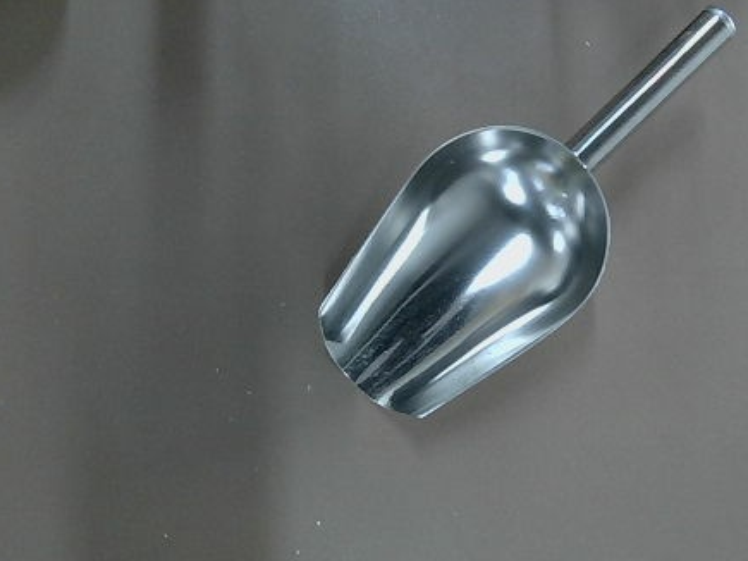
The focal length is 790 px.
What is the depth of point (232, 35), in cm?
39.4
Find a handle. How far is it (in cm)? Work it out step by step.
Location: (650, 85)
Edges: (578, 157), (728, 12)
Apparent span = √((728 − 578)² + (157 − 12)²) = 209 px
Real span ≈ 9.3 cm
Depth = focal length × real span / apparent span = 790 × 9.3 / 209 = 35.2 cm
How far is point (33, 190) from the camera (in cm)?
37.8
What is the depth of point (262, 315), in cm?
38.3
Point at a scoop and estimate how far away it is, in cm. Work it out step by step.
Location: (472, 265)
Edges: (462, 135), (607, 253)
Apparent span = √((607 − 462)² + (253 − 135)²) = 187 px
Real span ≈ 8.7 cm
Depth = focal length × real span / apparent span = 790 × 8.7 / 187 = 36.8 cm
